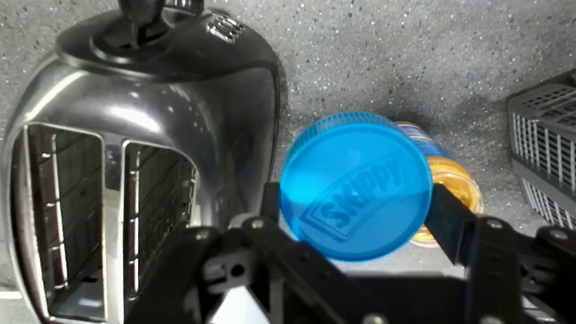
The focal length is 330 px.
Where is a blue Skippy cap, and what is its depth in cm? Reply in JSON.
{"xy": [357, 180], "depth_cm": 15.3}
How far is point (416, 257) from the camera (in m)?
0.422
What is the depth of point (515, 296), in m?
0.078
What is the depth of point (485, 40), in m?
0.315
